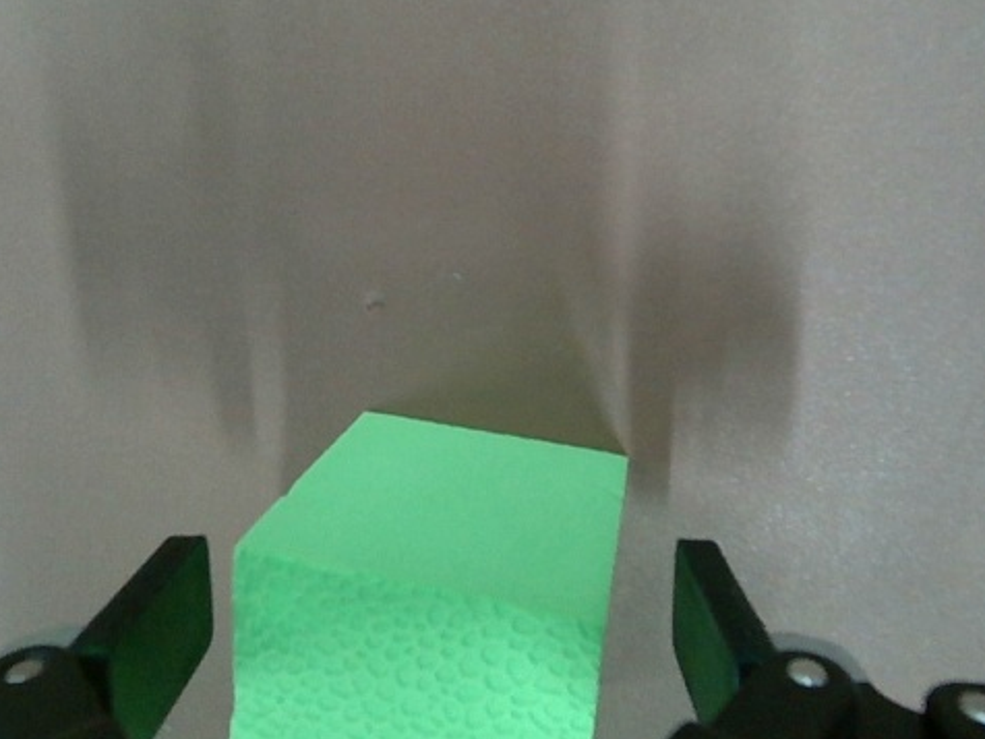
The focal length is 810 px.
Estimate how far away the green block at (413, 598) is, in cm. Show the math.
True size ≈ 5.7 cm
Opposite edges: (234, 594), (606, 603)
Apparent size = √((606 - 234)² + (603 - 594)²) = 372 px
Depth = focal length · true size / apparent size = 810 · 5.7 / 372 = 12.4 cm
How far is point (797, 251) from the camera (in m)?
0.16
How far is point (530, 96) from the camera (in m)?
0.16
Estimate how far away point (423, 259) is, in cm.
17.2
